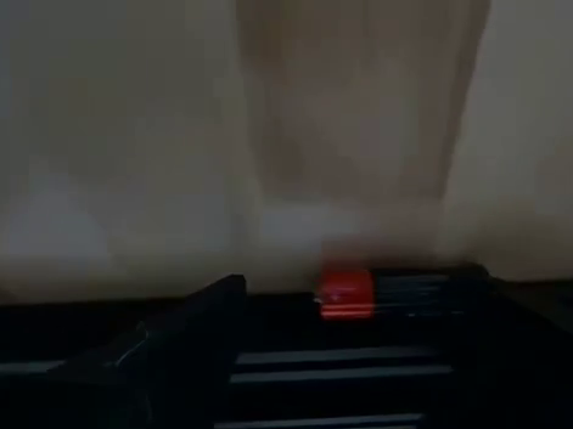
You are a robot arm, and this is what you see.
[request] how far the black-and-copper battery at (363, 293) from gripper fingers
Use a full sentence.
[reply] The black-and-copper battery at (363, 293) is located 0.003 m from the end effector's fingertips.
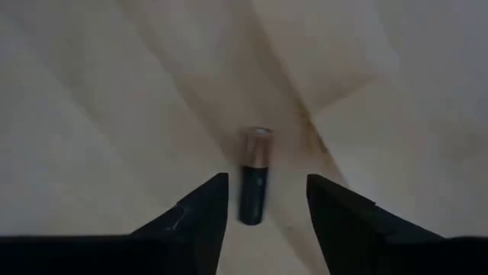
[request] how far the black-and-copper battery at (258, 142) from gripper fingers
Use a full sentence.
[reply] The black-and-copper battery at (258, 142) is located 0.022 m from the end effector's fingertips.
